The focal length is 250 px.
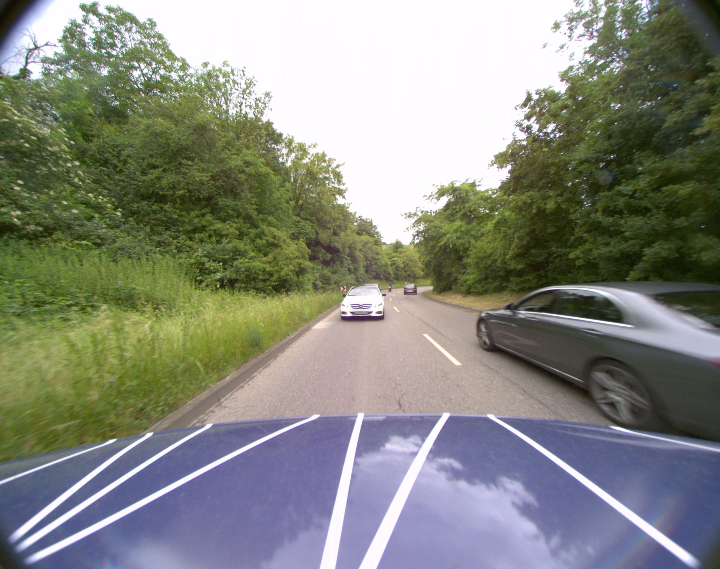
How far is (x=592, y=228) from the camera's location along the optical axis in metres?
7.22

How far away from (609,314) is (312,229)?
21638 millimetres

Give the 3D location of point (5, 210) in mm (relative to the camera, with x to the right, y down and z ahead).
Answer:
(-10467, -2260, 7428)

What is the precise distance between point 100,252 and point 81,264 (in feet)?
3.21

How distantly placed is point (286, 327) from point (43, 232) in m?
9.09

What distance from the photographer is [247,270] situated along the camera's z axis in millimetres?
11283

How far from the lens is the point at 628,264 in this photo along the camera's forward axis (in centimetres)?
716

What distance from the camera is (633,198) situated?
6506 mm

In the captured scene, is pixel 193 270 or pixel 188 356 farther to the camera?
pixel 193 270

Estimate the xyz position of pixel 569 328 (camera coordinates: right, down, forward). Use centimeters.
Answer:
(278, 55, 337)

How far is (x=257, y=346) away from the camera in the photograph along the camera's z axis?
5.15 metres

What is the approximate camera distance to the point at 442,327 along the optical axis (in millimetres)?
9341

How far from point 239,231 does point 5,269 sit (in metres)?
8.15

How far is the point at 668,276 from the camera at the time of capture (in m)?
6.42

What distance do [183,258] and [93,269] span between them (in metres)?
3.11

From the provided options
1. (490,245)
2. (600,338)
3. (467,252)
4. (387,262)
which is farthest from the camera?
(387,262)

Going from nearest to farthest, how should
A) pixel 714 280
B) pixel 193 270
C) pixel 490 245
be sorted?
pixel 714 280
pixel 193 270
pixel 490 245

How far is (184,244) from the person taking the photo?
36.6ft

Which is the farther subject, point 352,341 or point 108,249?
point 108,249

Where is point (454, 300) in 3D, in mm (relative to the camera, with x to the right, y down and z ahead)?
(7549, 1059, 20545)

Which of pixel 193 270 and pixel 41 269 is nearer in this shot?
pixel 41 269

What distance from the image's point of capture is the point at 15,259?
6.86 m

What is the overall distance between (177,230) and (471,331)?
499 inches
